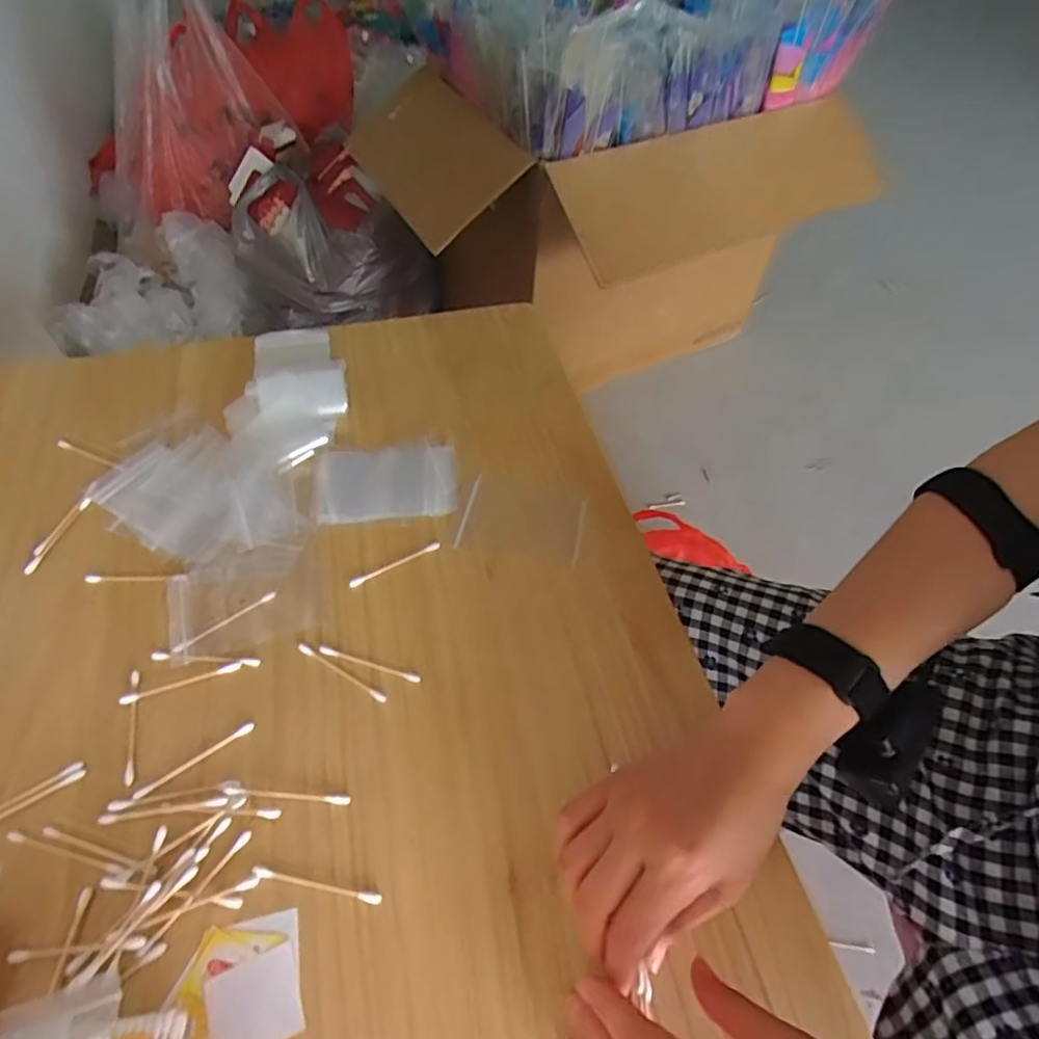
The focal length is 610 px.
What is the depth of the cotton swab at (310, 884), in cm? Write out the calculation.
Opposite edges: (252, 872), (382, 900)
Actual size ≈ 7.2 cm
Size in pixels = √((382 − 252)² + (900 − 872)²) = 133 px
Distance = focal length × actual size / size in pixels = 610 × 7.2 / 133 = 33.0 cm
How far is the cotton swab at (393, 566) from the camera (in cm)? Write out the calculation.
Opposite edges: (348, 586), (440, 543)
Actual size ≈ 7.6 cm
Size in pixels = √((440 − 348)² + (586 − 543)²) = 102 px
Distance = focal length × actual size / size in pixels = 610 × 7.6 / 102 = 45.5 cm
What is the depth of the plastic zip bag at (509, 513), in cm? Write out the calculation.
Opposite edges: (449, 521), (582, 541)
Actual size ≈ 10.9 cm
Size in pixels = √((582 − 449)² + (541 − 521)²) = 134 px
Distance = focal length × actual size / size in pixels = 610 × 10.9 / 134 = 49.6 cm
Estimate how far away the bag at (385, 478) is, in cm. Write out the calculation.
Opposite edges: (313, 488), (457, 477)
Actual size ≈ 11.8 cm
Size in pixels = √((457 − 313)² + (488 − 477)²) = 144 px
Distance = focal length × actual size / size in pixels = 610 × 11.8 / 144 = 50.0 cm
